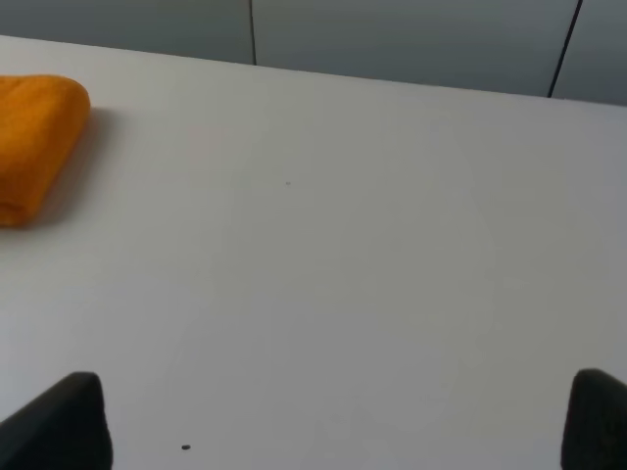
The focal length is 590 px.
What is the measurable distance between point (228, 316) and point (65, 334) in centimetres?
11.9

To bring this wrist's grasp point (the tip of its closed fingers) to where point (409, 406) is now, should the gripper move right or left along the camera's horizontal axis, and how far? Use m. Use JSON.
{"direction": "right", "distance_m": 0.061}

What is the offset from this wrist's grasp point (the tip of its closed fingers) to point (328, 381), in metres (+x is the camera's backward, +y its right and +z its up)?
(-0.287, 0.008, -0.067)

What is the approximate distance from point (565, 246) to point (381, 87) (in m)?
0.27

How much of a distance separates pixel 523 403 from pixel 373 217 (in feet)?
0.64

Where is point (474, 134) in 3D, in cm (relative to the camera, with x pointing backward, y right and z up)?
(-59.6, 16.4, 10.5)

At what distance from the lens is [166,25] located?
817 millimetres

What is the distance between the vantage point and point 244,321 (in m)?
0.44

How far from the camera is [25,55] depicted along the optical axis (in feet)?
2.32

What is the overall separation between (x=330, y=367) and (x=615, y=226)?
0.28 metres

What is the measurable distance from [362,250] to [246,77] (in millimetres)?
290

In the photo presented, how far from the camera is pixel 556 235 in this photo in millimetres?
499

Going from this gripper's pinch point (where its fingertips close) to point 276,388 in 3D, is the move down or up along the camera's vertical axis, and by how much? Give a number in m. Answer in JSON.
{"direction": "down", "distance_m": 0.071}

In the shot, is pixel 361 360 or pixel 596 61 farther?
pixel 596 61

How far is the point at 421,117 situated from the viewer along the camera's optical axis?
2.022ft

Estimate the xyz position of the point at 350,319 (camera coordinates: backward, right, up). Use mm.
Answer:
(-442, 29, -60)

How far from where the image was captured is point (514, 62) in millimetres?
738

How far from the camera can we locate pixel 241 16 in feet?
2.58

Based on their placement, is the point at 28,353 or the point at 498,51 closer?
the point at 28,353

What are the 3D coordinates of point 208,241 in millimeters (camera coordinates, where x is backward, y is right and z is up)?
(-499, -87, -2)

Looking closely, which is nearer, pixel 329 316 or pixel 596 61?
pixel 329 316

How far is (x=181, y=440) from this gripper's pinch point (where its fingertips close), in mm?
292

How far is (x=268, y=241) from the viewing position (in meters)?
0.50

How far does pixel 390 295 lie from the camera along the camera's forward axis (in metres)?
0.46

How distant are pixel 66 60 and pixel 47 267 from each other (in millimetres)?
329
